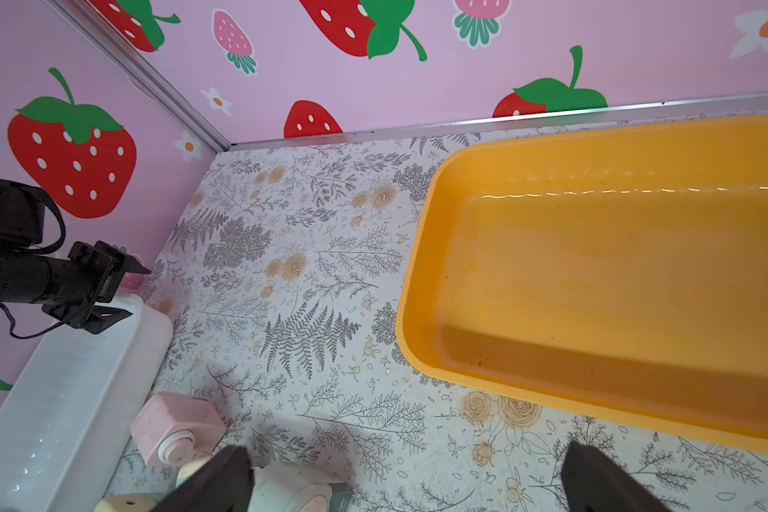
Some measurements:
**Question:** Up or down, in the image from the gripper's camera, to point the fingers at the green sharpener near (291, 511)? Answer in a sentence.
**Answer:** Go down to aim at the green sharpener near (291, 511).

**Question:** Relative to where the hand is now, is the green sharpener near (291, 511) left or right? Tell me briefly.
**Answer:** Left, as far as I can tell.

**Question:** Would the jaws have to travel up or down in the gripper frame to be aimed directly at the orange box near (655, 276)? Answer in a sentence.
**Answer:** In the gripper's own frame, pointing straight at the orange box near (655, 276) requires the gripper to move down.

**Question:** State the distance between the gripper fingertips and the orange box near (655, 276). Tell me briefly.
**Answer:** Close to 332 millimeters.

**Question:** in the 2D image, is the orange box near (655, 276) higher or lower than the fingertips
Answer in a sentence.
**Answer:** In the 2D image, the orange box near (655, 276) appears higher than the fingertips.

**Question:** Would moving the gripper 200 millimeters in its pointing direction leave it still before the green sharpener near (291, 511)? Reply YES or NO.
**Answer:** NO

